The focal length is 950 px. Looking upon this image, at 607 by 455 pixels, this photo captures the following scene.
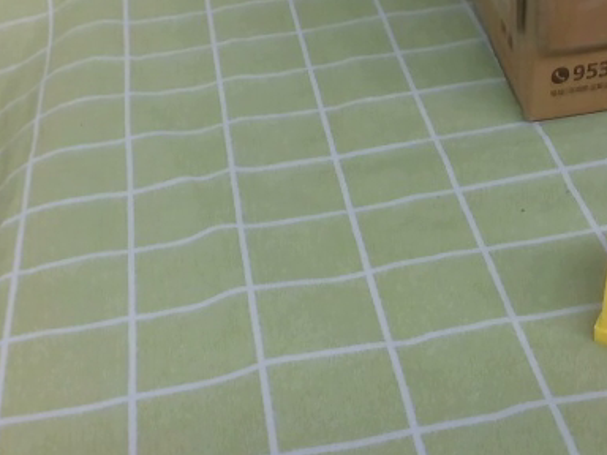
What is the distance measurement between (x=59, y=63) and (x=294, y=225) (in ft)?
0.703

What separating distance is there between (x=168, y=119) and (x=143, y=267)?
11.3cm

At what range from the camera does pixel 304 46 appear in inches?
21.61

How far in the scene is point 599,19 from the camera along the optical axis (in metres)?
0.421

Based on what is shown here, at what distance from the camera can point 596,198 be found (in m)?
0.421

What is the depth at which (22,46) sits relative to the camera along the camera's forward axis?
1.960 ft

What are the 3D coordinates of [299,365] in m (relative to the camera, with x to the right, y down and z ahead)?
(-0.001, 0.054, 0.370)

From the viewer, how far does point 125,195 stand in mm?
463

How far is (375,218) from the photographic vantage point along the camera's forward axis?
42.8 cm

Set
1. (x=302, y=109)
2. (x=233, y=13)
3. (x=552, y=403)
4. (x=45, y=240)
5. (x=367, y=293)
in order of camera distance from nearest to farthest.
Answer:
(x=552, y=403) < (x=367, y=293) < (x=45, y=240) < (x=302, y=109) < (x=233, y=13)

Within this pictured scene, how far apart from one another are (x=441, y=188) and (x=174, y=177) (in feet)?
0.428

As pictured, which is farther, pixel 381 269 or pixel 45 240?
pixel 45 240

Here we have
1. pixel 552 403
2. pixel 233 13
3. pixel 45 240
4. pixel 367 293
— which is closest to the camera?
pixel 552 403

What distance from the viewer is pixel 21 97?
1.832 feet

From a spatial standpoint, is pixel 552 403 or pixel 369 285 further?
pixel 369 285

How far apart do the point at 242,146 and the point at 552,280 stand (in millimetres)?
176

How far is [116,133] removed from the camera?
50.3cm

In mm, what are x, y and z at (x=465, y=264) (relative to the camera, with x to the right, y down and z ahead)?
(68, 16, 400)

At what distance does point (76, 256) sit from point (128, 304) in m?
0.043

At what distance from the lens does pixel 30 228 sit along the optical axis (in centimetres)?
45.2

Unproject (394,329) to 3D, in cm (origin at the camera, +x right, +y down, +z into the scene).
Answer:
(3.6, 4.1, 37.7)

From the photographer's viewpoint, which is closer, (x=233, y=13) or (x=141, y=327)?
(x=141, y=327)

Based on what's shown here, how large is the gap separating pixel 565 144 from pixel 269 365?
0.609 feet
